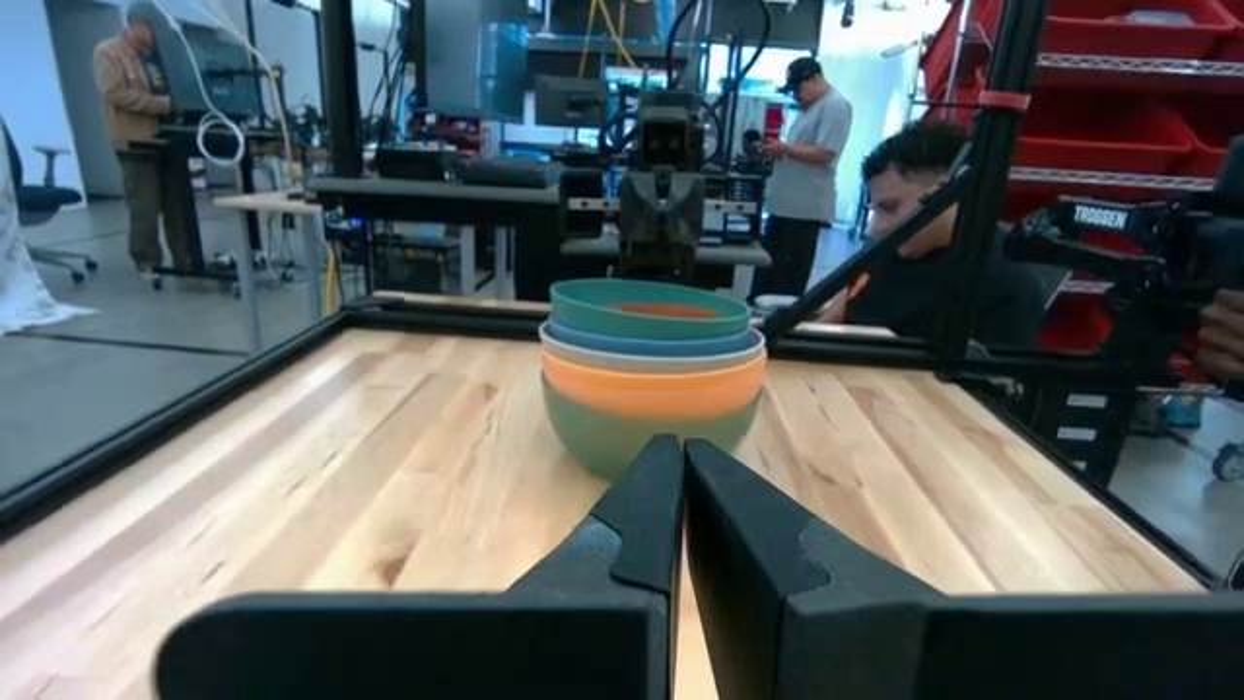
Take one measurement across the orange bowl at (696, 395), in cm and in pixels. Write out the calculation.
True size ≈ 14.9 cm
Edges: (550, 383), (760, 386)
Size in the image = √((760 - 550)² + (386 - 383)²) = 210 px
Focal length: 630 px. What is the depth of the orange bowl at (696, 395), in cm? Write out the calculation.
Depth = focal length · true size / size in the image = 630 · 14.9 / 210 = 44.7 cm
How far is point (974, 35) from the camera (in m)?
2.347
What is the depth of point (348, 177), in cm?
111.4
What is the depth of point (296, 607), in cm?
3.4
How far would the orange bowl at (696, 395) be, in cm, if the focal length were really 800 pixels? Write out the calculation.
Depth = focal length · true size / size in the image = 800 · 14.9 / 210 = 56.8 cm
